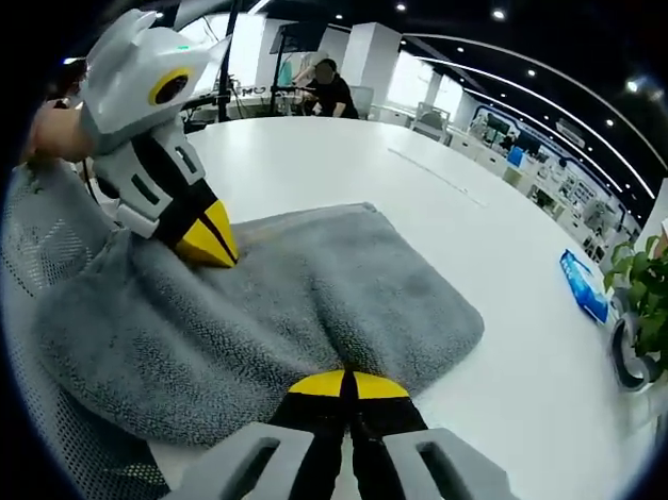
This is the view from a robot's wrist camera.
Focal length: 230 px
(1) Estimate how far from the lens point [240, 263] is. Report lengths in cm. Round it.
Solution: The camera is 16 centimetres from point [240, 263].
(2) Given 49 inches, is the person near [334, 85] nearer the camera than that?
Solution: no
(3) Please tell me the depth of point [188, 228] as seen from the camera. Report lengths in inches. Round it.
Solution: The camera is 5 inches from point [188, 228].
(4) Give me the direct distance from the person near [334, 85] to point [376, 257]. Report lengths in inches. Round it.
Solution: Around 82 inches, point to point.
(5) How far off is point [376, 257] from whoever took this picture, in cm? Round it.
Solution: Its depth is about 18 centimetres.
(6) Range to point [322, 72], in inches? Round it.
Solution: 61 inches.
